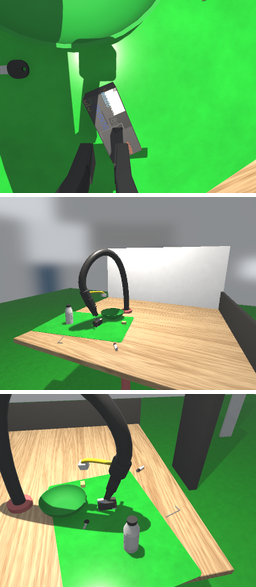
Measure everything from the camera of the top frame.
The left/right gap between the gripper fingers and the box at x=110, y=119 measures 0.2 centimeters to the right.
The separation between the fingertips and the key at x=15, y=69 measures 11.9 centimeters.
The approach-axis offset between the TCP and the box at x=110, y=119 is 3.5 centimeters.
